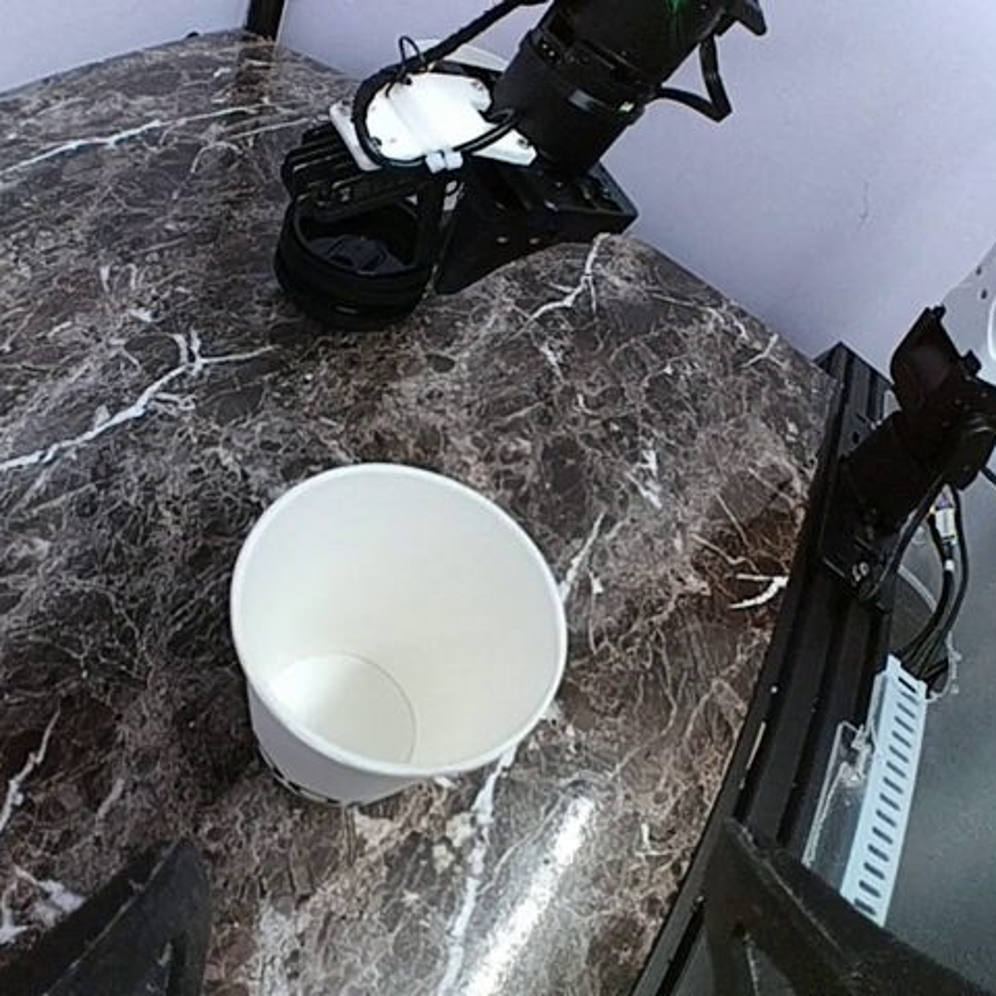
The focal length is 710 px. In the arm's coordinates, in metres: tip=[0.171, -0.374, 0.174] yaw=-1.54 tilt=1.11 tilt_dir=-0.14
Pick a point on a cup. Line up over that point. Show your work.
Cup: pixel (401, 625)
Spot straight below the gripper: (310, 929)
Gap right in the picture ≈ 0.020 m
Gap up in the picture ≈ 0.104 m
Picture right, in the arm's axes = (cos(yaw), sin(yaw)) = (cos(-1.54), sin(-1.54)) = (0.031, -1.000)
Picture up, in the arm's axes = (-sin(yaw), cos(yaw)) = (1.000, 0.031)
Move = gap right × picture right + gap up × picture up = 0.020 × (0.031, -1.000) + 0.104 × (1.000, 0.031) = (0.105, -0.017) m
Target = tip + move = (0.171, -0.374) + (0.105, -0.017) = (0.276, -0.391) m
Distance to move = √(0.105² + (-0.017)²) = 0.106 m
Lined up before moving (within 0.02 m)? 0.106 ≥ 0.02, so no
